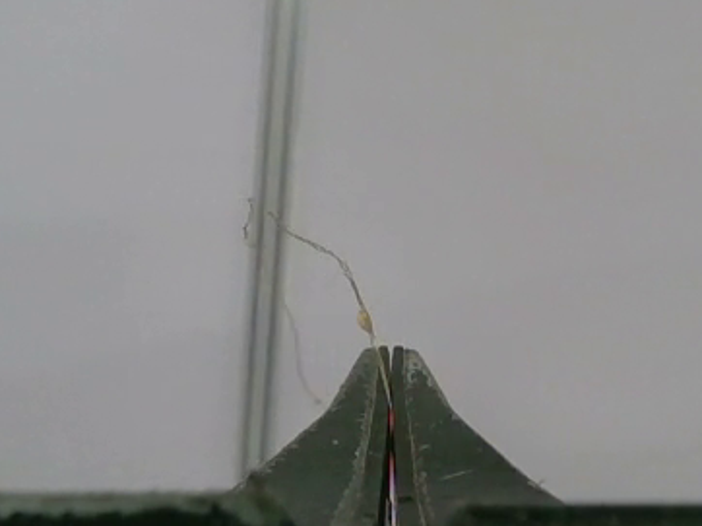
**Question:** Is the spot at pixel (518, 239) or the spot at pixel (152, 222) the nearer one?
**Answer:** the spot at pixel (518, 239)

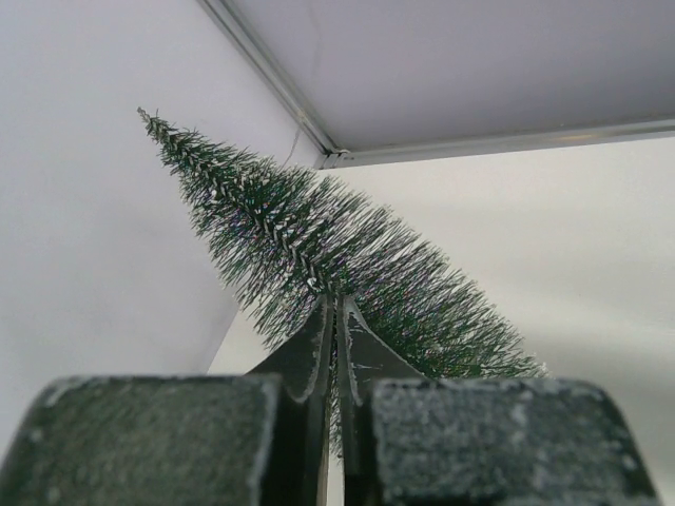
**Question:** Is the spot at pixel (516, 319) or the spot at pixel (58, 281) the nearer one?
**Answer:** the spot at pixel (516, 319)

